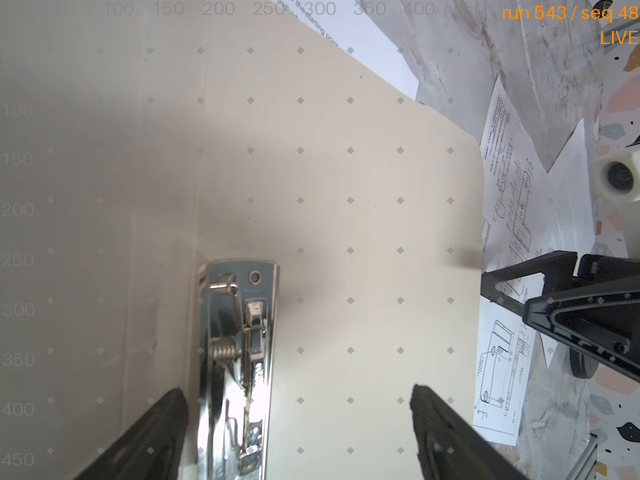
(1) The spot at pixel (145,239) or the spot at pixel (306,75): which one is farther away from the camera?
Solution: The spot at pixel (306,75)
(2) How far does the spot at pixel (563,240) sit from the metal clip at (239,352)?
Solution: Around 48cm
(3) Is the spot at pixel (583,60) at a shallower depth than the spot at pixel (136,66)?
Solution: No
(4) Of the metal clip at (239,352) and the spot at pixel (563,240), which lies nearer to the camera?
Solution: The metal clip at (239,352)
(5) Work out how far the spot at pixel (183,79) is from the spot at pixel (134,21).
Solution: Around 2cm
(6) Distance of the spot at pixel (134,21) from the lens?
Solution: Around 9cm
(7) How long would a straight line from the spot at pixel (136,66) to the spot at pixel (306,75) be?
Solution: Around 7cm
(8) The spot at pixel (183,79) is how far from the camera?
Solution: Around 10cm
